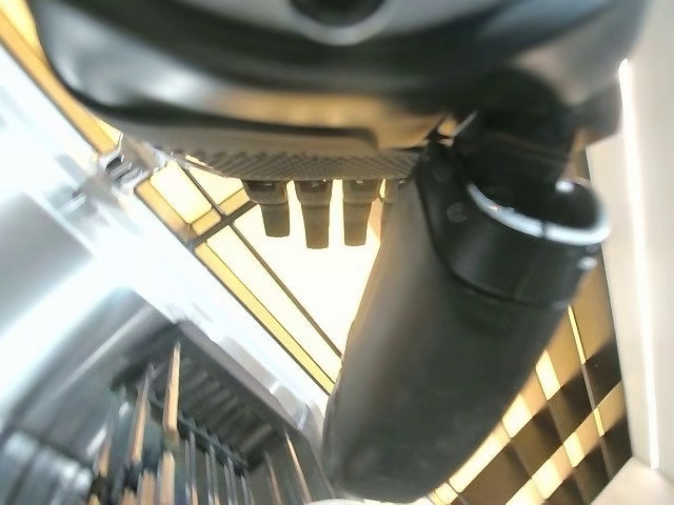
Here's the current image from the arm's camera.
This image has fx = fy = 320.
Depth to pixel 491,72, please. Answer: Its depth is about 2 in.
Not the pixel distance, the real one: how far is pixel 360,36 from pixel 447,361? Answer: Looks like 2 in.
What depth does the camera see pixel 360,36 at? Answer: 2 in from the camera.
